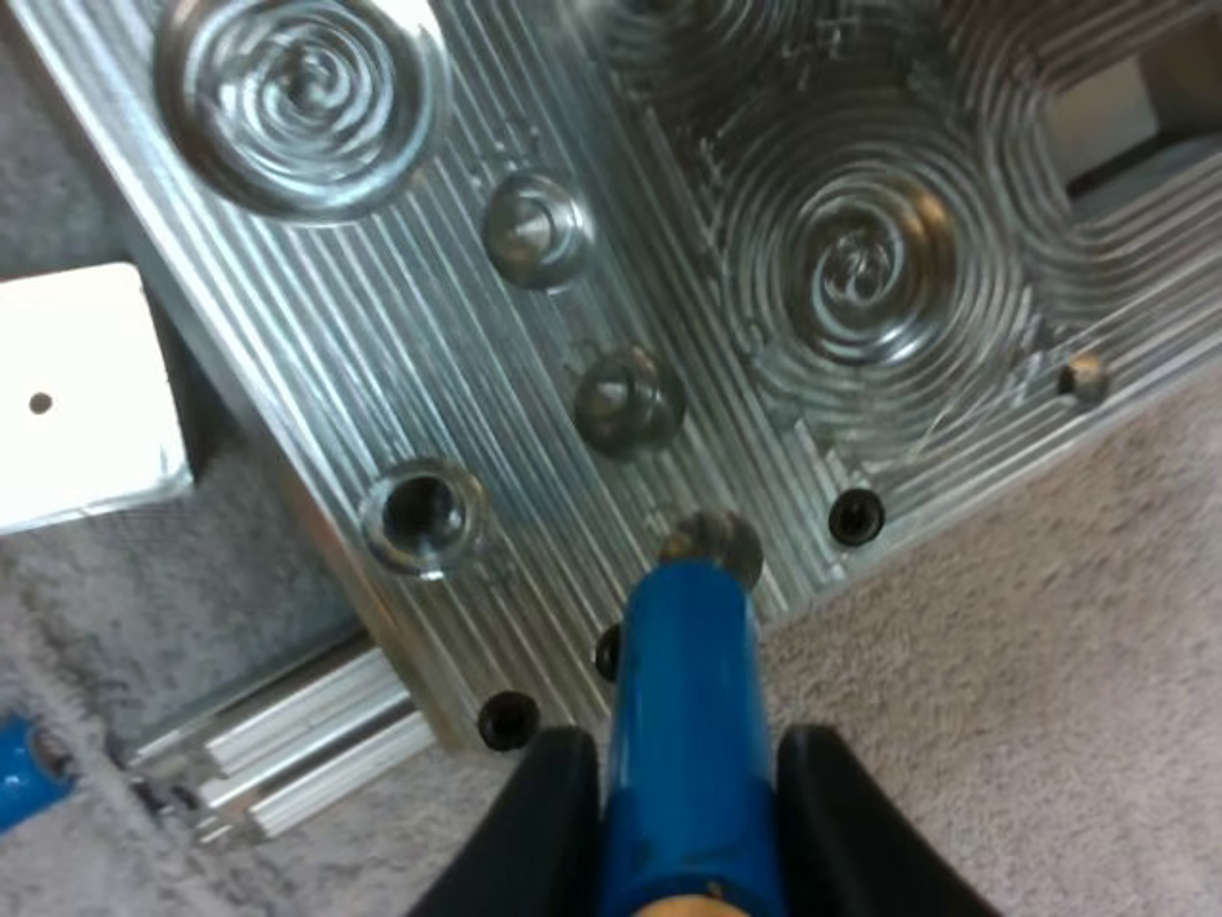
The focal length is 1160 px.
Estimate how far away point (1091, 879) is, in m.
0.299
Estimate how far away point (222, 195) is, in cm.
16.5
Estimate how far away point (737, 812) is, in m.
0.100
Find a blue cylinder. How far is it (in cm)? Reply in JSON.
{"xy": [690, 830], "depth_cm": 9.6}
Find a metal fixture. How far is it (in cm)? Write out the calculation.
Pixel: (90, 434)
Opposite edges: (50, 275), (98, 513)
Size in the image = sqrt((98 - 50)**2 + (513 - 275)**2) = 243 px
True size ~ 3.9 cm
Depth = focal length * true size / size in the image = 1160 * 3.9 / 243 = 18.6 cm
